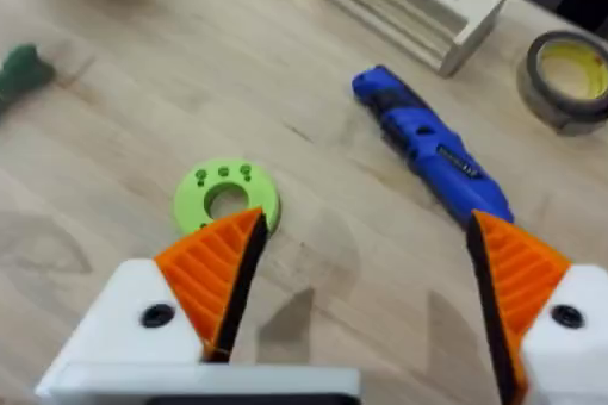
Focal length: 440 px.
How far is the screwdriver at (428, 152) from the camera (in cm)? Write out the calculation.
Real size ≈ 5.2 cm
Edge pixels: (410, 167), (454, 132)
Size in the image = √((454 − 410)² + (167 − 132)²) = 56 px
Depth = focal length × real size ÷ size in the image = 440 × 5.2 ÷ 56 = 40.9 cm
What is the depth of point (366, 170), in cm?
42.5
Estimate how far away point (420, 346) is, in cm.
37.2
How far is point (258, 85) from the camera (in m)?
0.447
